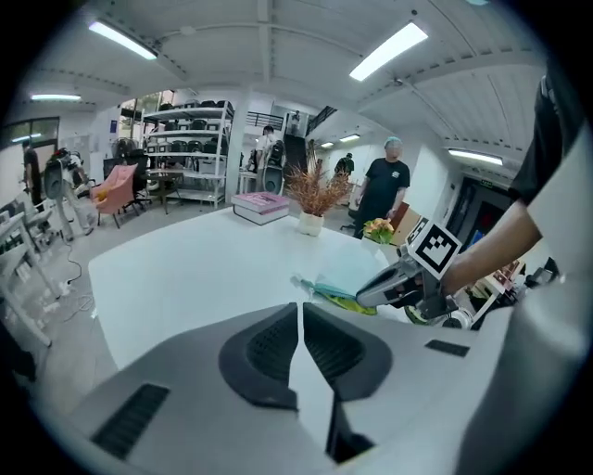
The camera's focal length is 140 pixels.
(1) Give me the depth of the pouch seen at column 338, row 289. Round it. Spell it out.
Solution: one foot
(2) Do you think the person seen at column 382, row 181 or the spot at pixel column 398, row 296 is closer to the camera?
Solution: the spot at pixel column 398, row 296
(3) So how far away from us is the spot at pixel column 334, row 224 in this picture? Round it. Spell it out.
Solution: ten feet
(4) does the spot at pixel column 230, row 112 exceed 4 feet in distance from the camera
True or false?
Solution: true
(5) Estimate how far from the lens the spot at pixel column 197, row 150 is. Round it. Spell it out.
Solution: seven feet
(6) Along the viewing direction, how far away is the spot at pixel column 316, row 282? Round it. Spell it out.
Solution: one foot
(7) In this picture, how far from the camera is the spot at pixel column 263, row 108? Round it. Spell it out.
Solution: twelve feet
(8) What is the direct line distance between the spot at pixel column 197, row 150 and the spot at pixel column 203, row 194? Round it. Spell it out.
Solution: three feet
